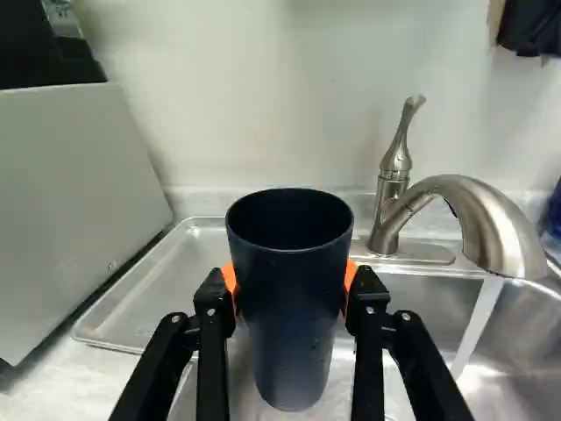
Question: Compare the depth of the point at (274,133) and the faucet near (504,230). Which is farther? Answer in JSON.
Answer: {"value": "point at (274,133)"}

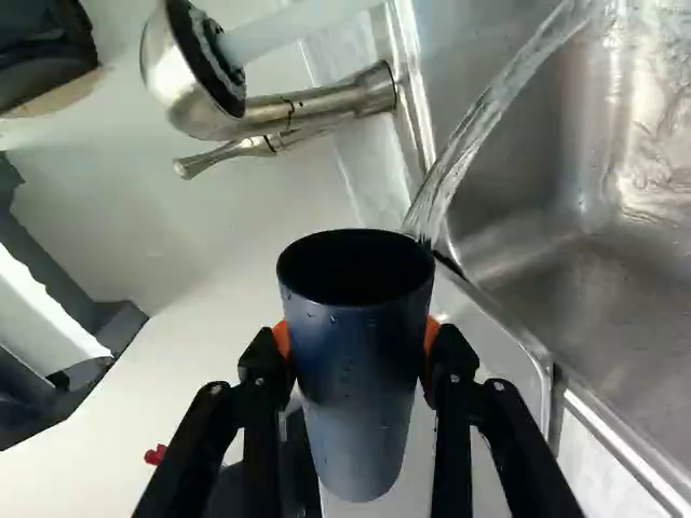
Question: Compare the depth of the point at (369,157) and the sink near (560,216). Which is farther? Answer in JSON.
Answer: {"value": "point at (369,157)"}

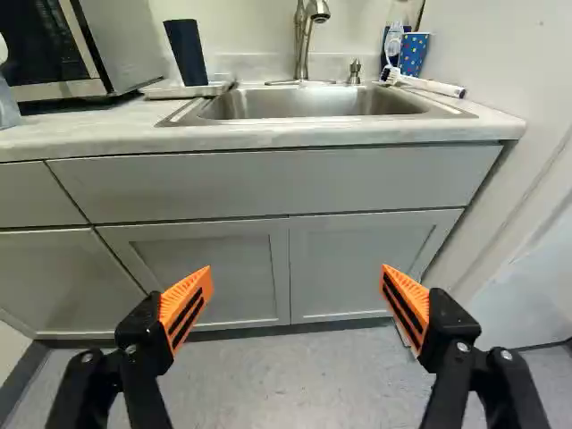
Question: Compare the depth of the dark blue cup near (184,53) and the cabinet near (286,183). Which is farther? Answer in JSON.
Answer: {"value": "dark blue cup"}

